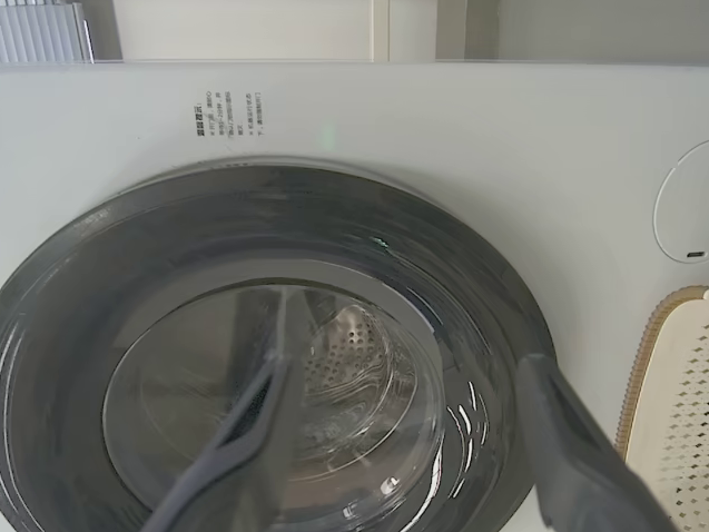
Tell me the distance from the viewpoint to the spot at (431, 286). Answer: 15.3 in
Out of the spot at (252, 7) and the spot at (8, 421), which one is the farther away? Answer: the spot at (252, 7)
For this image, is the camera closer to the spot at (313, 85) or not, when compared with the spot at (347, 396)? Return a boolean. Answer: true
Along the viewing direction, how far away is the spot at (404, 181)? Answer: 15.4 in
